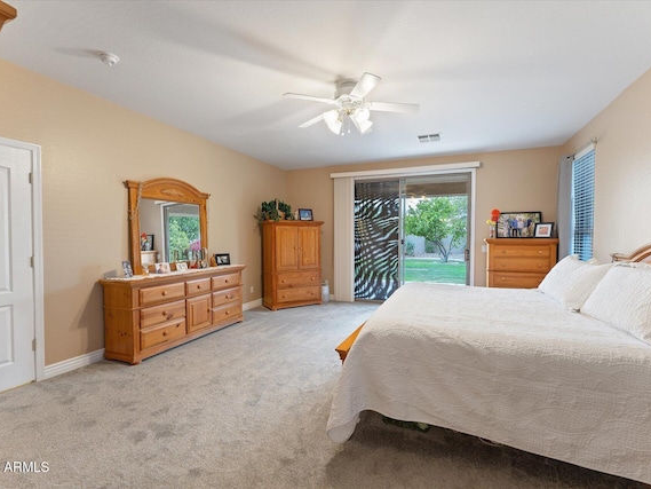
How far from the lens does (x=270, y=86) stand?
2703 millimetres

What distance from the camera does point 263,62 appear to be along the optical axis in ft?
7.66

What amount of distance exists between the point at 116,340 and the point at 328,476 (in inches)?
101

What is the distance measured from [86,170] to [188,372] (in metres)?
2.15

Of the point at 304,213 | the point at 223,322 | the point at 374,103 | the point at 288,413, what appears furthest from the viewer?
the point at 304,213

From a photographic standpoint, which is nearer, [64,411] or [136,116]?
[64,411]

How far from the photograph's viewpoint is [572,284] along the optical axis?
2247 mm

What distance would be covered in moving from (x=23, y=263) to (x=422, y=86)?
3690 millimetres

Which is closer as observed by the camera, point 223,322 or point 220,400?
point 220,400

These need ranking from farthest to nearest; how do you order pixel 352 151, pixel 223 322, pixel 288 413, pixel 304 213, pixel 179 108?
pixel 304 213 > pixel 352 151 > pixel 223 322 > pixel 179 108 > pixel 288 413

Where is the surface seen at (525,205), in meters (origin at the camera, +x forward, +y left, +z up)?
(4.54, -3.07, 0.60)

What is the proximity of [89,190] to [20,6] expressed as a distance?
5.00ft

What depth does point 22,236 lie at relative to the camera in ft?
8.38

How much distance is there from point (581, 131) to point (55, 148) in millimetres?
5632

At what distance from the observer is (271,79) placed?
8.48ft

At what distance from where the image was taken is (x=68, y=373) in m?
2.77

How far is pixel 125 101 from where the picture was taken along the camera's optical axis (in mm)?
3103

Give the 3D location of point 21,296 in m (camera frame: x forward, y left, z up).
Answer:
(2.56, 2.48, -0.42)

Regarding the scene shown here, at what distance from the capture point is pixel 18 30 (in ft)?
6.75

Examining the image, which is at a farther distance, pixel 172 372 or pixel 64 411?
pixel 172 372

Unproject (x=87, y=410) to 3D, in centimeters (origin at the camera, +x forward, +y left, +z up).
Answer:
(218, 167, -116)

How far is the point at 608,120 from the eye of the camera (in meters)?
2.97

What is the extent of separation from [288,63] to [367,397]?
2.40 metres
